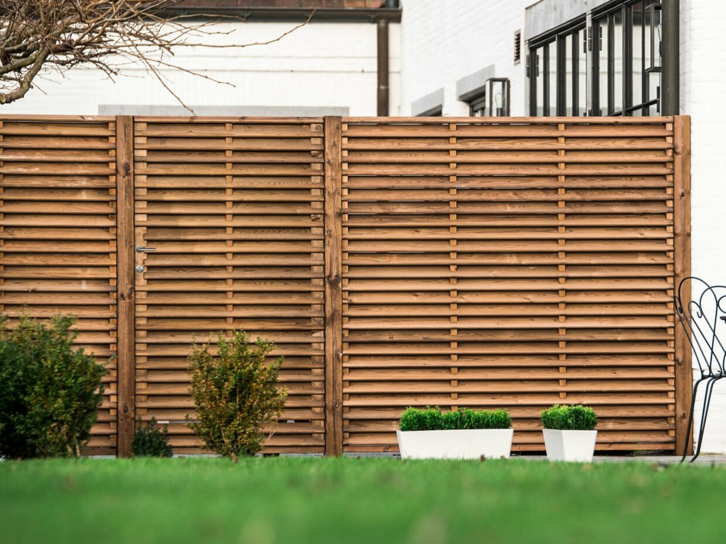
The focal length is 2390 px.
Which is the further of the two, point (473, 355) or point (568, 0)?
point (568, 0)

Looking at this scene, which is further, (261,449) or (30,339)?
(261,449)

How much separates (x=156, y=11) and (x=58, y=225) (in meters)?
3.15

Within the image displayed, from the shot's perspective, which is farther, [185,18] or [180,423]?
[185,18]

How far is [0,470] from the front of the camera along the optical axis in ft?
33.0

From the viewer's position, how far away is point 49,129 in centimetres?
1601

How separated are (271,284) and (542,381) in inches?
77.6

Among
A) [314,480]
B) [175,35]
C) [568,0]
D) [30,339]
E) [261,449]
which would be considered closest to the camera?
[314,480]

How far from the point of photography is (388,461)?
39.2 feet

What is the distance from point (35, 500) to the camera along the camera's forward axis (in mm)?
7998

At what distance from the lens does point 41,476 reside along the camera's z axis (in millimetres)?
9443

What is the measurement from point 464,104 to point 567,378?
11484mm

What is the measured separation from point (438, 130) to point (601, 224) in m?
1.29

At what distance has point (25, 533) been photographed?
6705 millimetres

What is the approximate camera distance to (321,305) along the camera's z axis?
1620cm

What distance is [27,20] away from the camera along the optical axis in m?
16.1

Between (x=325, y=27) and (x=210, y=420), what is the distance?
17.4 metres

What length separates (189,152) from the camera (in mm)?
16192

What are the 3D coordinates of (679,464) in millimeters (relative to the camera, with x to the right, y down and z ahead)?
(1523, 931, 11494)

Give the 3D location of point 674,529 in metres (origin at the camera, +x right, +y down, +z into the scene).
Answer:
(0.90, 0.75, 6.91)

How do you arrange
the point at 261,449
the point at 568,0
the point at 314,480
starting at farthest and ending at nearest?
1. the point at 568,0
2. the point at 261,449
3. the point at 314,480

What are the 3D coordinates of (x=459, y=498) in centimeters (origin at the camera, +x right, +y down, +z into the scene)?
(33, 77, 806)

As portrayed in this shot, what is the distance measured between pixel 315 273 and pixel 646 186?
2.34 metres
